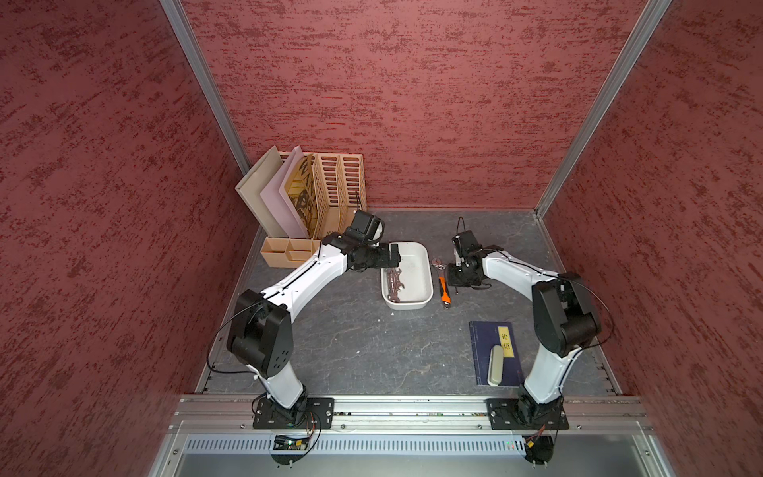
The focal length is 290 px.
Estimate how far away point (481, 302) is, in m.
0.96
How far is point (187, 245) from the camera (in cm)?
79.2
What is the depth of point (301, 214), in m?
0.99
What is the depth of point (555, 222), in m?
1.17
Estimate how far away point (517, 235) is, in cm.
115.1
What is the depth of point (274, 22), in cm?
74.4
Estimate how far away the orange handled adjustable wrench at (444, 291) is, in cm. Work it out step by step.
Edge pixels: (441, 276), (448, 306)
Real size: about 10.6 cm
Size in pixels = sqrt((448 - 441)^2 + (306 - 276)^2) = 31 px
Distance from the camera = focal length * real size / size in pixels = 290 * 10.6 / 31 = 99.2 cm
